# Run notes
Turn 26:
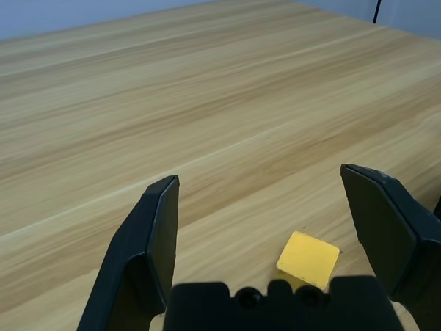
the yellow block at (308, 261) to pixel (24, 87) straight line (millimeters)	530
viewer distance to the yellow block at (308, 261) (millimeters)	217
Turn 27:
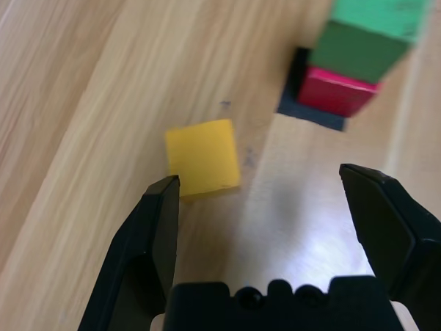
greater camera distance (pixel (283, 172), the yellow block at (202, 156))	pixel (283, 172)
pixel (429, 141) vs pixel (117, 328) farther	pixel (429, 141)
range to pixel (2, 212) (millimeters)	194
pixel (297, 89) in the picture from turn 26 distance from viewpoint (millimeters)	492
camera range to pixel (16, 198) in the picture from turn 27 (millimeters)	195
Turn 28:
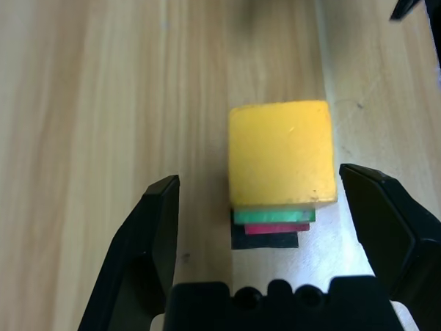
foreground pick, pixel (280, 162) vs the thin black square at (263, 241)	pixel (280, 162)
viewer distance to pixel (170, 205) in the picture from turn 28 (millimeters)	106
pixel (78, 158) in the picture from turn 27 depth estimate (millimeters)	201
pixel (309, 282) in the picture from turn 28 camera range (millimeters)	201
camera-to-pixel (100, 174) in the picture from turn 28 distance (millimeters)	241
